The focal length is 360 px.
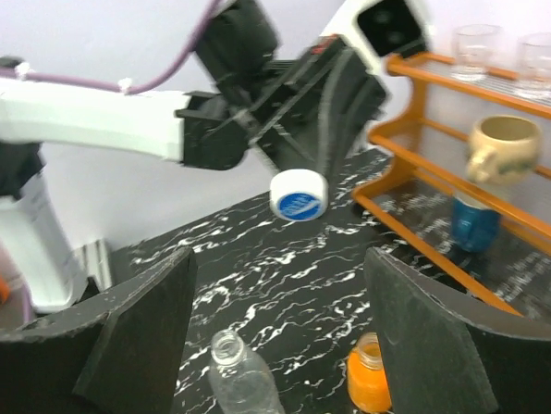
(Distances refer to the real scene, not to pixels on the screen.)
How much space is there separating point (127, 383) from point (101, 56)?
2.426ft

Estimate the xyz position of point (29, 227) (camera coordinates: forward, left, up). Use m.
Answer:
(0.418, 0.284, -0.023)

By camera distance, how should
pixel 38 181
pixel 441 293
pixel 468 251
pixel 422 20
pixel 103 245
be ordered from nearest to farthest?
1. pixel 441 293
2. pixel 422 20
3. pixel 38 181
4. pixel 468 251
5. pixel 103 245

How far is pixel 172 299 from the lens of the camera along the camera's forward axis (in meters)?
0.119

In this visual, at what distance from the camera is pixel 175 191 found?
0.884 meters

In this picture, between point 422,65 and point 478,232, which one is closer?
point 478,232

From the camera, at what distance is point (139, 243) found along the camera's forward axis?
0.842 meters

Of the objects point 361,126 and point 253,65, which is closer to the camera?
point 361,126

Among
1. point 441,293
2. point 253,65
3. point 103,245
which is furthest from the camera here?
point 103,245

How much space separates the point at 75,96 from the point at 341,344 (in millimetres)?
483

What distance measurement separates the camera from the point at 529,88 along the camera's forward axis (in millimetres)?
502

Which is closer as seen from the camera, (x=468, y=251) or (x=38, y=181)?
(x=38, y=181)

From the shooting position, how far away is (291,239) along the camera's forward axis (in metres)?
0.768

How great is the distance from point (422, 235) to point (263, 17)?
559mm

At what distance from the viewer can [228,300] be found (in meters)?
0.663

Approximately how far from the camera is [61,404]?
2.50 inches

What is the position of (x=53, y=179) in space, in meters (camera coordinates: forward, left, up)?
(0.749, 0.460, 0.057)

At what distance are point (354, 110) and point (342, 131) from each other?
2.3cm

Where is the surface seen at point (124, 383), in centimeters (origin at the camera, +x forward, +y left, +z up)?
(8.4, 3.5, -4.1)

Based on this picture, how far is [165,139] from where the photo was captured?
35.1 centimetres

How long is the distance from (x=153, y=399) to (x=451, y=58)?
743 millimetres

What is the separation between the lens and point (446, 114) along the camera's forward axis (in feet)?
2.396

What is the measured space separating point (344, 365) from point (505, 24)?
58.8 centimetres
